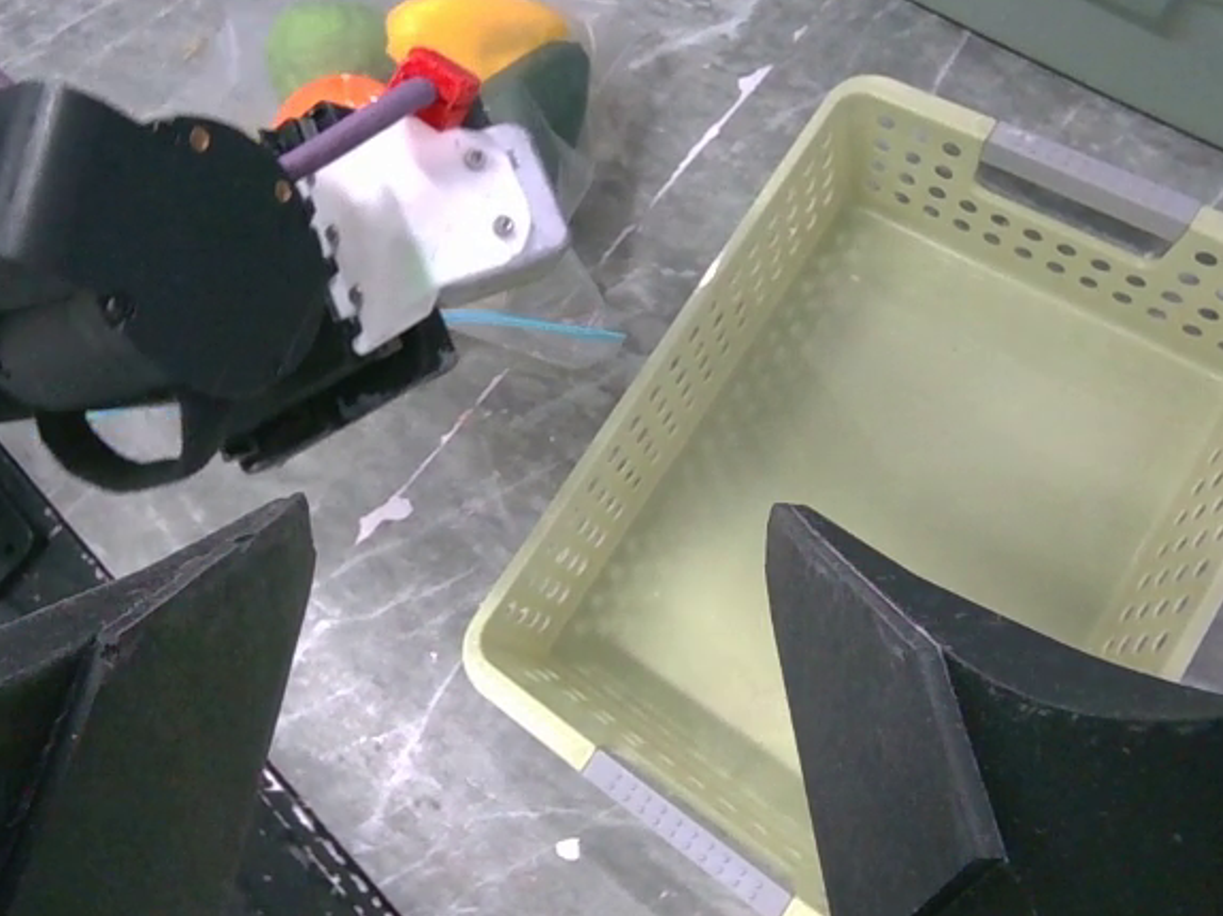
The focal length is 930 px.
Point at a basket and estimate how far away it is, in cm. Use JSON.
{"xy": [1006, 358], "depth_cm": 41.7}
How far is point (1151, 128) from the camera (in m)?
0.435
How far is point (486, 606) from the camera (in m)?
0.350
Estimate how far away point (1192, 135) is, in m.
0.426
